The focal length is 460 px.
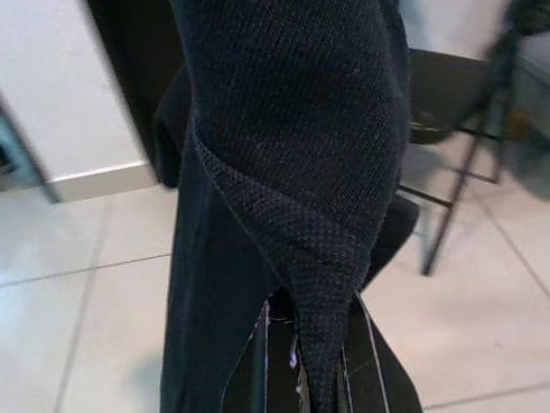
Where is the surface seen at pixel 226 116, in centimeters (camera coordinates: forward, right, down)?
(9.3, -1.0, -1.9)

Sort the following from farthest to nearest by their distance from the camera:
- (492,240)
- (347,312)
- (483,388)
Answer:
(492,240), (483,388), (347,312)

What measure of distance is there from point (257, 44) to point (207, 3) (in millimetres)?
13

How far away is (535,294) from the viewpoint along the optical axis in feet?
2.973

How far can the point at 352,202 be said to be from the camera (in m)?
0.088

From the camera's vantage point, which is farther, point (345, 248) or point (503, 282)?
point (503, 282)

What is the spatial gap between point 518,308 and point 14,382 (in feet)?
3.480

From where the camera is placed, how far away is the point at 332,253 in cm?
8.2

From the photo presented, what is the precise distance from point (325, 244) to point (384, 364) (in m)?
0.023

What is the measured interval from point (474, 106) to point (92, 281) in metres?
0.961

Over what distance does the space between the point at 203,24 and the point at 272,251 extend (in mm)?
47

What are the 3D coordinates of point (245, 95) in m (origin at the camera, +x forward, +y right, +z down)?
(0.091, -0.006, -0.022)

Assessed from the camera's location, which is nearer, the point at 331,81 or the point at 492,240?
the point at 331,81

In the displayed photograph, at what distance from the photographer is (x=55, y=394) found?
0.904 m

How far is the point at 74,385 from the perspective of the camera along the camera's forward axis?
913 millimetres

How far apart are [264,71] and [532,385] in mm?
899

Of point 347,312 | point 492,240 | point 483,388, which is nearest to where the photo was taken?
point 347,312

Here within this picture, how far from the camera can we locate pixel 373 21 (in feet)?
0.295

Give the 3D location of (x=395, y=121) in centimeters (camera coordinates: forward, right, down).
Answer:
(9.4, 2.5, -1.7)

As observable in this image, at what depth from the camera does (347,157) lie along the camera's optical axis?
89 mm

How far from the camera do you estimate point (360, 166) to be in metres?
0.090

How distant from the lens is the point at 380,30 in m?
0.091
